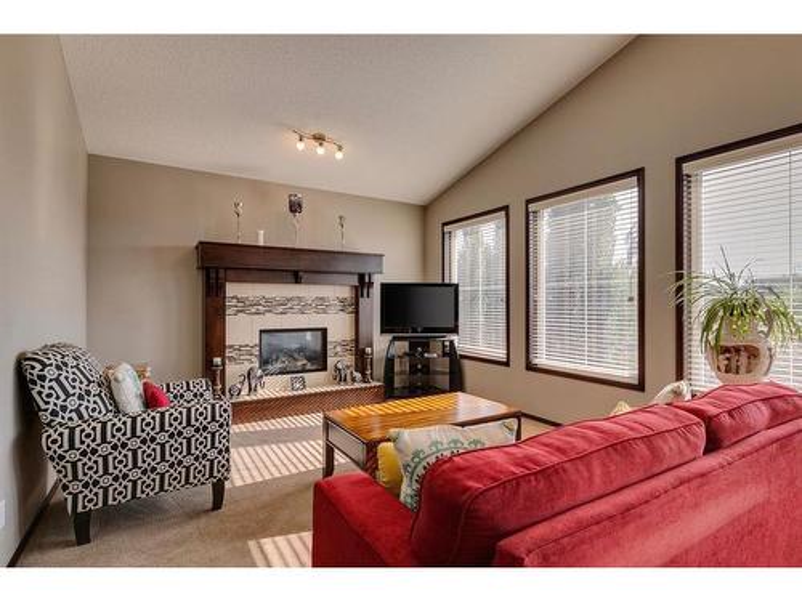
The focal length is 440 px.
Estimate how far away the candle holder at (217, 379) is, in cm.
427.0
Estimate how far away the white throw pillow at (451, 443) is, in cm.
125.1
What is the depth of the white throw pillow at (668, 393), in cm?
191.0
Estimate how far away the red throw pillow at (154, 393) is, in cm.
249.8
